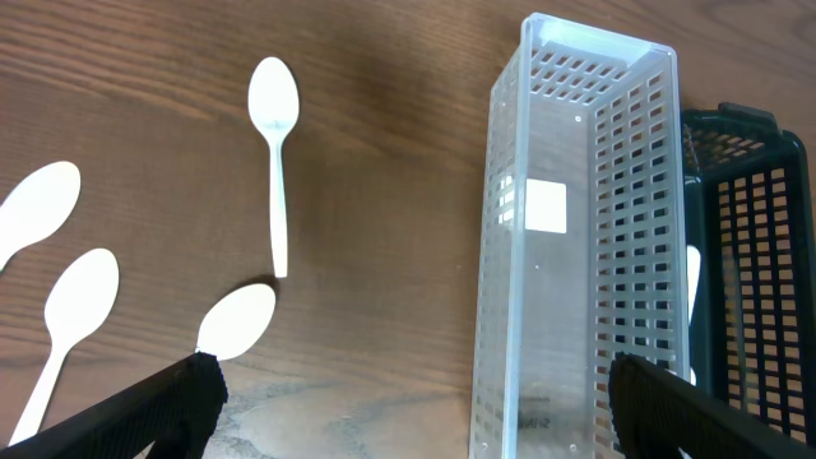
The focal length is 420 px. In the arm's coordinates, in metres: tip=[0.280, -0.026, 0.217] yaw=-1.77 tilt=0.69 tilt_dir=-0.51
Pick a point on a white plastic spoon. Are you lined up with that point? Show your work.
White plastic spoon: pixel (38, 204)
Where the gripper would land if lowered vertically: (336, 329)
Offset right in the picture ≈ -0.205 m
Offset up in the picture ≈ 0.083 m
Picture right, in the arm's axes = (cos(yaw), sin(yaw)) = (cos(-1.77), sin(-1.77)) = (-0.198, -0.980)
Picture up, in the arm's axes = (-sin(yaw), cos(yaw)) = (0.980, -0.198)
Move = offset right × picture right + offset up × picture up = -0.205 × (-0.198, -0.980) + 0.083 × (0.980, -0.198) = (0.122, 0.184) m
New position = tip + move = (0.280, -0.026) + (0.122, 0.184) = (0.402, 0.158) m
Distance to move = √(0.122² + 0.184²) = 0.221 m
Lined up (within 0.02 m)? 0.221 ≥ 0.02, so no
